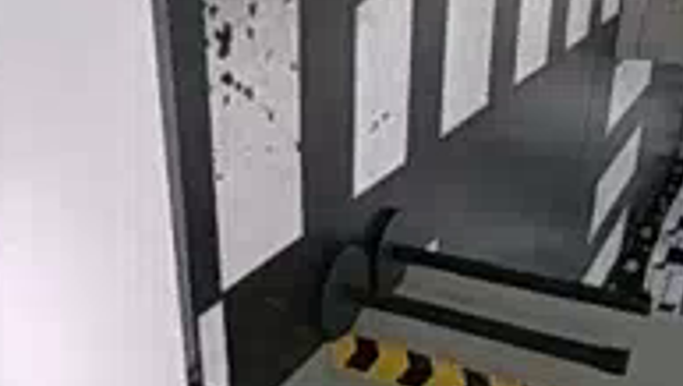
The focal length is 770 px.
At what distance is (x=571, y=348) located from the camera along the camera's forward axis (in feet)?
7.193

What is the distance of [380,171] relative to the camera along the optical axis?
2.700 metres

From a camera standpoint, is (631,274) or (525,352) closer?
(525,352)

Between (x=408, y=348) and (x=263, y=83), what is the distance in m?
1.060

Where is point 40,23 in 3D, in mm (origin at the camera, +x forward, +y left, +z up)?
(401, 162, 92)

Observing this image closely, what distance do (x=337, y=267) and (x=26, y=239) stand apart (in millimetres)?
2064

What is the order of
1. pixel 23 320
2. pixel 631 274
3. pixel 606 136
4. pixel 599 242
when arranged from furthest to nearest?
pixel 631 274 > pixel 599 242 > pixel 606 136 > pixel 23 320

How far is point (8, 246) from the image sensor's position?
1.327 feet

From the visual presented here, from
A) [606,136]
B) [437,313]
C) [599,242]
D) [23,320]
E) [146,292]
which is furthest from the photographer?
[599,242]

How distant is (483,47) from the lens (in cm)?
339.2

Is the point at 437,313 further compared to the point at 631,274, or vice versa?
the point at 631,274

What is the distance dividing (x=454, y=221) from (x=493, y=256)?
80.7cm

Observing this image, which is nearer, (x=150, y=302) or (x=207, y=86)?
(x=150, y=302)

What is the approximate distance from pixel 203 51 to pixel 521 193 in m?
3.092

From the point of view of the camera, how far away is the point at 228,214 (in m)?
1.909

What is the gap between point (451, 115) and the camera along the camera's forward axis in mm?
3203

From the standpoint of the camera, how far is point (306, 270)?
92.05 inches

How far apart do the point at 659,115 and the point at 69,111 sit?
31.391ft

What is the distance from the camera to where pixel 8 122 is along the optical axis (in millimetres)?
392

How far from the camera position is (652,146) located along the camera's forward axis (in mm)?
9406

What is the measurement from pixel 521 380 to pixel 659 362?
46.4 centimetres

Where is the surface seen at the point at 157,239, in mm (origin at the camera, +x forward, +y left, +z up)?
(517, 127, -32)

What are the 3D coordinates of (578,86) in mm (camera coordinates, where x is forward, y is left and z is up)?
(5225, -1506, 678)
